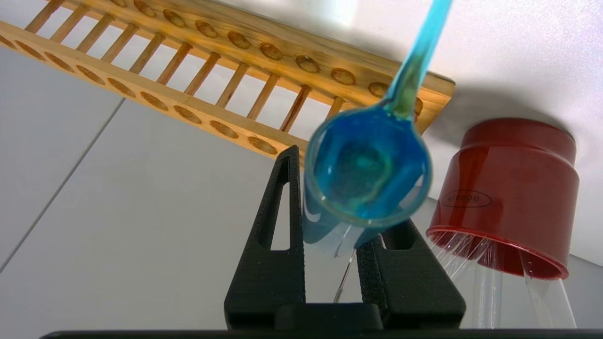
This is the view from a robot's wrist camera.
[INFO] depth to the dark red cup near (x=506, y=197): 18.4 centimeters
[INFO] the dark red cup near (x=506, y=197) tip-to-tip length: 11.5 centimeters
